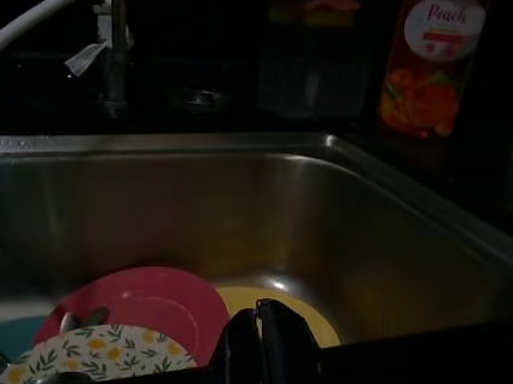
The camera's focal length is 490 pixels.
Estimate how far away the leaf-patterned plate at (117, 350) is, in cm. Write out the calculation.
True span ≈ 16.3 cm
Edges: (15, 359), (181, 346)
Span in pixels = √((181 - 15)² + (359 - 346)²) = 167 px
Depth = focal length × true span / span in pixels = 490 × 16.3 / 167 = 47.8 cm
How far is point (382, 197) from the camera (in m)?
0.51
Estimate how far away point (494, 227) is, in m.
0.41
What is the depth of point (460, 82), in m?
0.54
